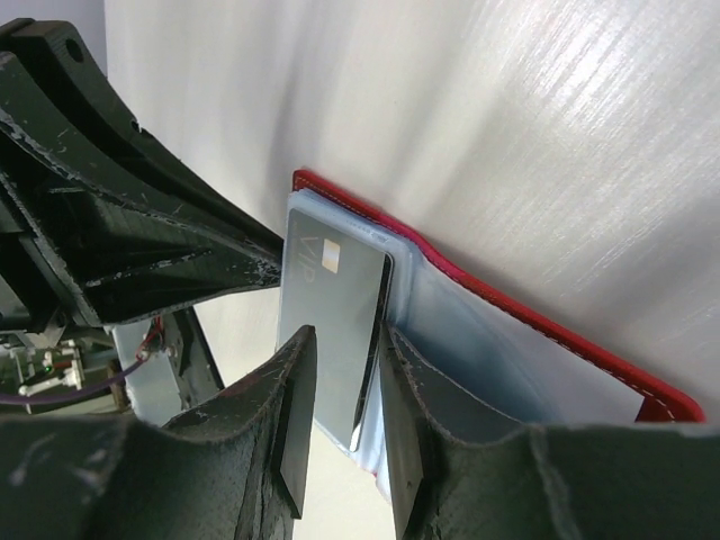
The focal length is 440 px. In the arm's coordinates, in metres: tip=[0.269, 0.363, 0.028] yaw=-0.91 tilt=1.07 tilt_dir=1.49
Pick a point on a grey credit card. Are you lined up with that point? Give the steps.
Grey credit card: at (335, 276)
Spot straight below the gripper: (366, 328)
Gap right in the picture ≈ -0.017 m
Gap up in the picture ≈ 0.016 m
Picture right, in the arm's axes = (cos(yaw), sin(yaw)) = (cos(-0.91), sin(-0.91)) = (0.614, -0.790)
Picture up, in the arm's axes = (-sin(yaw), cos(yaw)) = (0.790, 0.614)
Move = gap right · picture right + gap up · picture up = -0.017 · (0.614, -0.790) + 0.016 · (0.790, 0.614) = (0.002, 0.023) m
Goal = tip + move = (0.269, 0.363) + (0.002, 0.023) = (0.271, 0.386) m
Distance to move = √(0.002² + 0.023²) = 0.023 m
Lined up (within 0.02 m)? 0.023 ≥ 0.02, so no
